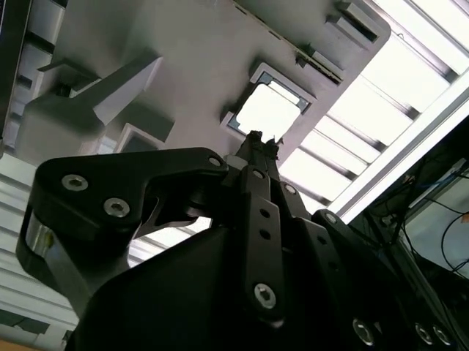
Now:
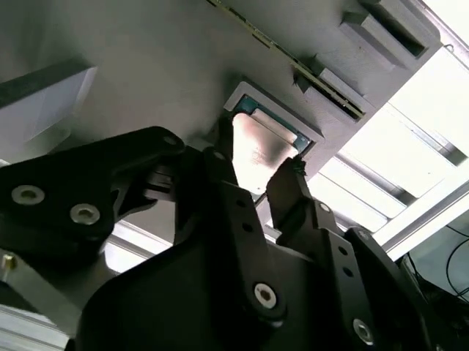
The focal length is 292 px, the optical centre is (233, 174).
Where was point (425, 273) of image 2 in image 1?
[422, 250]
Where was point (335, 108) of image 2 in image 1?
[323, 78]
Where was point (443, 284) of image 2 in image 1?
[440, 261]
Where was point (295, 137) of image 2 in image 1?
[298, 100]
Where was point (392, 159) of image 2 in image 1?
[367, 116]
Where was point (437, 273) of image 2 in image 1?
[433, 251]
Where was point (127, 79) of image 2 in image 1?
[183, 64]
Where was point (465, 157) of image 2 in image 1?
[419, 113]
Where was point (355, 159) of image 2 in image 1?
[341, 117]
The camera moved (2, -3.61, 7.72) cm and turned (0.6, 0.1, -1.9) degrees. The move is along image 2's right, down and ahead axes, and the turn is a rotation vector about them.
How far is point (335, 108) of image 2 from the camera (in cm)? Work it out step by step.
In image 1: (323, 78)
Lens distortion: small
Without the rotation = (323, 78) rotated by (-0.6, -0.1, 1.9) degrees = (325, 84)
Parallax in y = 84 - 108 = -24 px
Pixels from centre = 84 - 174 = -90 px
Depth = (focal length * move down - pixels from centre * move ahead) / parallax = (292 * (-3.61) - (-90) * 7.72) / (-24) = (-1054.12 - (-694.8)) / (-24) = -359.32 / (-24) = 15.0 cm
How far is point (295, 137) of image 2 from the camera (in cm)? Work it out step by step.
In image 1: (298, 100)
Lens distortion: small
Without the rotation = (298, 100) rotated by (-0.6, -0.1, 1.9) degrees = (300, 105)
Parallax in y = 105 - 137 = -32 px
Pixels from centre = 105 - 174 = -69 px
Depth = (focal length * move down - pixels from centre * move ahead) / parallax = (292 * (-3.61) - (-69) * 7.72) / (-32) = (-1054.12 - (-532.68)) / (-32) = -521.44 / (-32) = 16.3 cm
